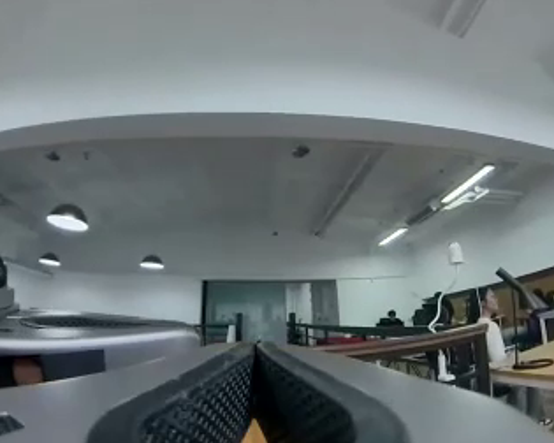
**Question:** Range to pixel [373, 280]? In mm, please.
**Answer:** 6478 mm

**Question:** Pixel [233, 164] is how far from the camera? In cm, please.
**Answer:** 395.6 cm

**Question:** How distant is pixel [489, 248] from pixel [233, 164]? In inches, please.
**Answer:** 196.4 in

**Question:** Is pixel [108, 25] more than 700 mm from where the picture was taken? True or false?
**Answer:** true

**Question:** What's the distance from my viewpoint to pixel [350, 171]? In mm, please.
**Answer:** 4331 mm

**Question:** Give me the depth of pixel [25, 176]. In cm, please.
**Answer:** 363.0 cm

